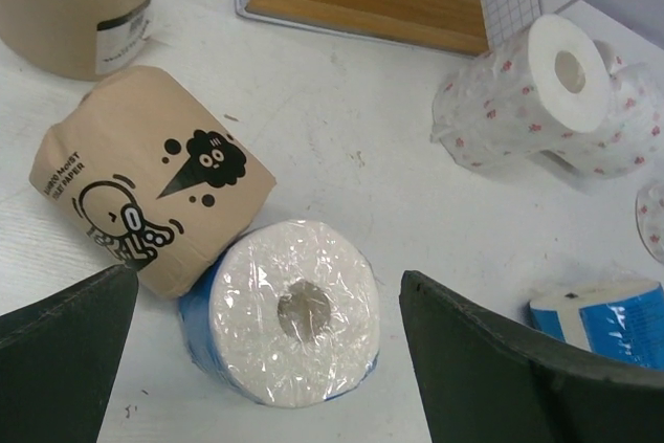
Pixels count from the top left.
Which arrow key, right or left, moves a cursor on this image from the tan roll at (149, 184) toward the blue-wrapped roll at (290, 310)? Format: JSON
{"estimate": "right"}
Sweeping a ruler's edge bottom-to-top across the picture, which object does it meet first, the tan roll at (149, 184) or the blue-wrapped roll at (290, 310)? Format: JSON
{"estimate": "the blue-wrapped roll"}
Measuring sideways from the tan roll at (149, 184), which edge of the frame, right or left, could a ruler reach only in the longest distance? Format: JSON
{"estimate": "right"}
